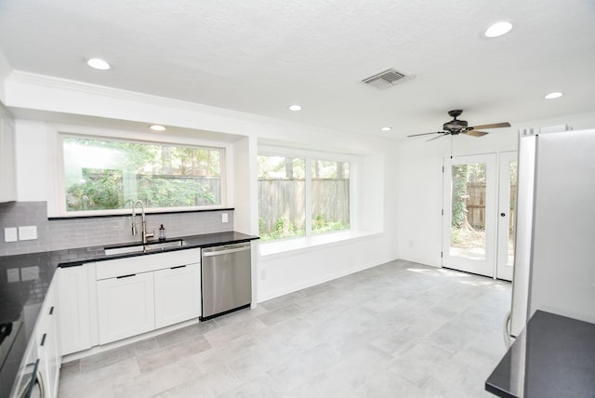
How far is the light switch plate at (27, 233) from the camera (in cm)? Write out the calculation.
Edge pixels: (18, 233), (37, 233)
Real size ~ 18.0 cm
Size in pixels = 37 - 18 = 19 px
Focal length ~ 280 px
Distance = focal length * real size / size in pixels = 280 * 18.0 / 19 = 265.3 cm
